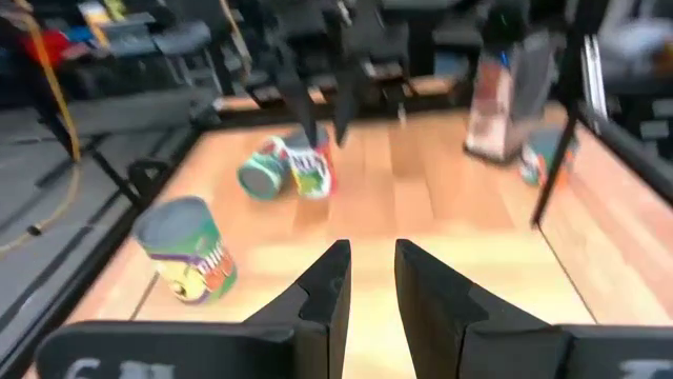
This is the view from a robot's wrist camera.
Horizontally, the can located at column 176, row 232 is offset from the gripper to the left.
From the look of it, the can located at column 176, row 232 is 29.1 centimeters from the camera.
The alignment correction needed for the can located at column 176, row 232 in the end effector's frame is 15.1 centimeters left and 7.5 centimeters down.
